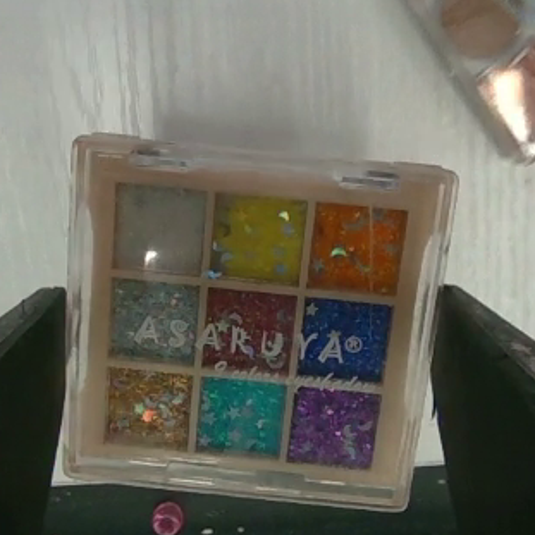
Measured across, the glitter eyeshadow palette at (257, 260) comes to 7 centimeters.
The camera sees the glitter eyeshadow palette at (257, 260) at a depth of 13 centimeters.
